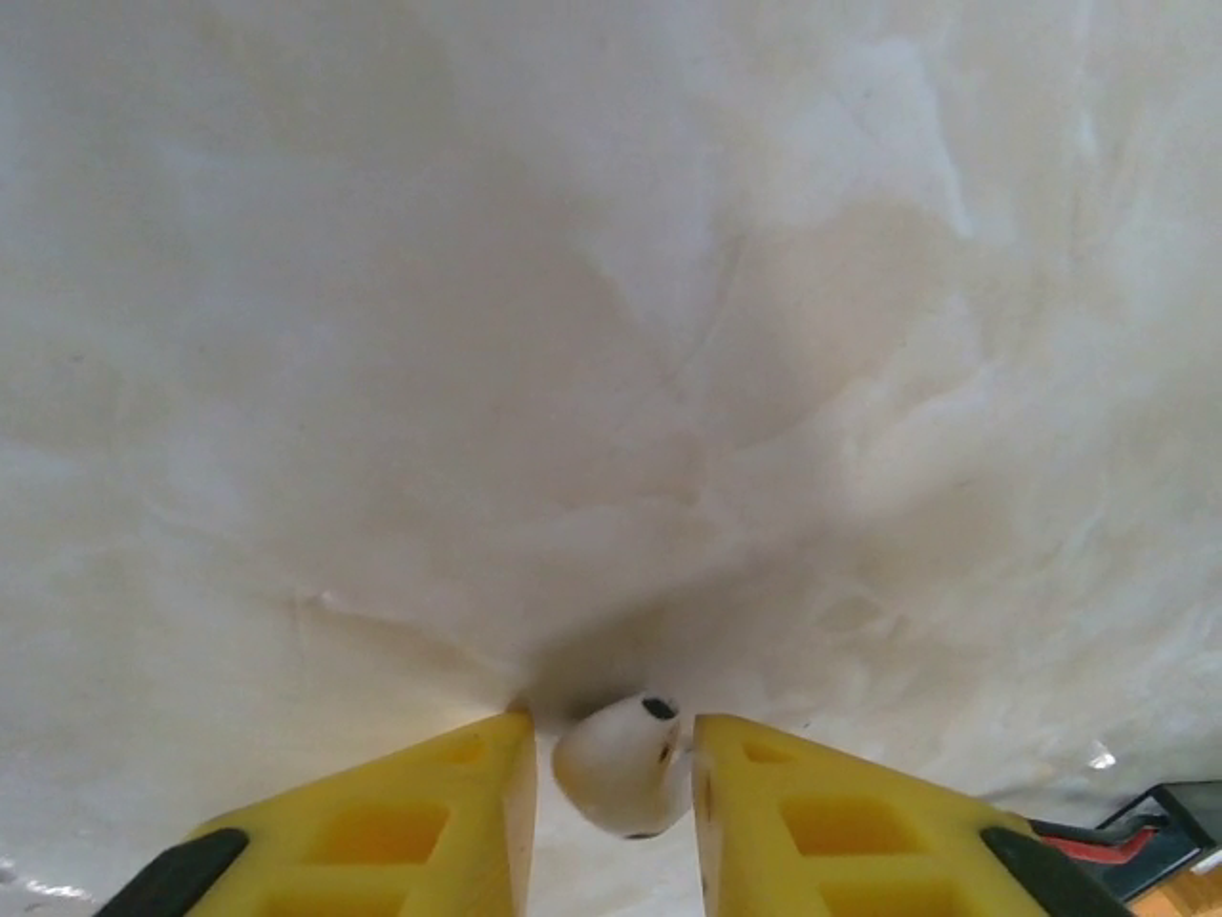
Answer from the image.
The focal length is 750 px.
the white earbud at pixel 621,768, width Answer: About 15mm.
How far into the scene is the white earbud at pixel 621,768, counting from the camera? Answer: Estimated at 87mm.
